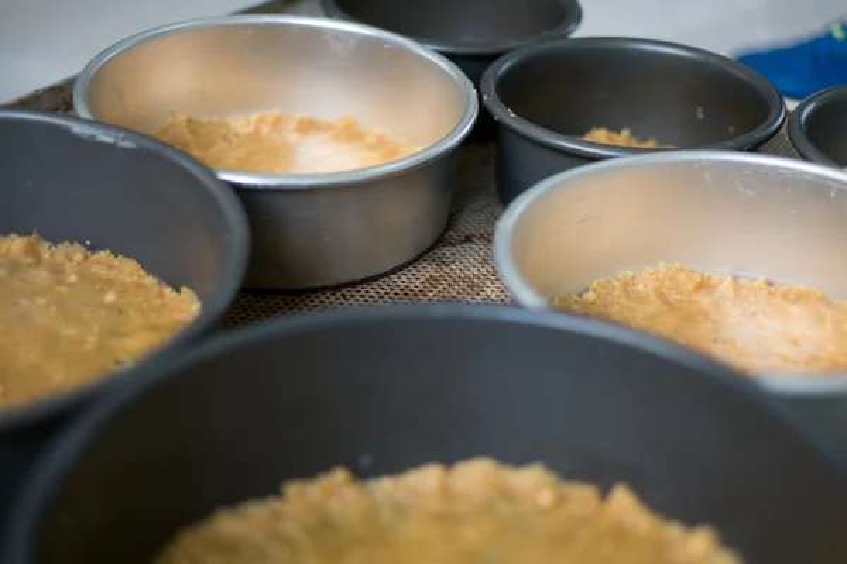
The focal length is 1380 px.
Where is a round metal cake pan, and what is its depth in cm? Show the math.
Pixel: (319, 89)
Edges: (110, 47), (449, 199)
Span in pixels = √((449 - 110)² + (199 - 47)²) = 372 px
True span ≈ 16.7 cm
Distance from the camera = focal length · true span / span in pixels = 1380 · 16.7 / 372 = 62.0 cm
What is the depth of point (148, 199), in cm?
52.1
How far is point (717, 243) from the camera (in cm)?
56.4
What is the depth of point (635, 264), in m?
0.563
